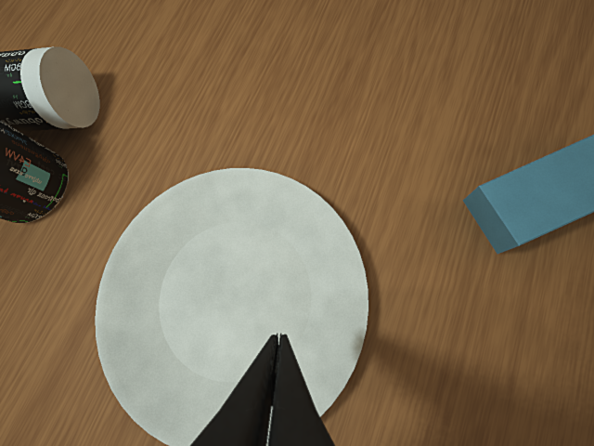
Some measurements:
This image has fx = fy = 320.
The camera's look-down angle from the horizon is 73°.
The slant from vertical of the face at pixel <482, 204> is 0°.
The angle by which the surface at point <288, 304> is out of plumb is 90°.
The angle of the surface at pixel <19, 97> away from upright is 43°.
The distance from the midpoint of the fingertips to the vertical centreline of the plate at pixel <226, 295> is 2 inches.
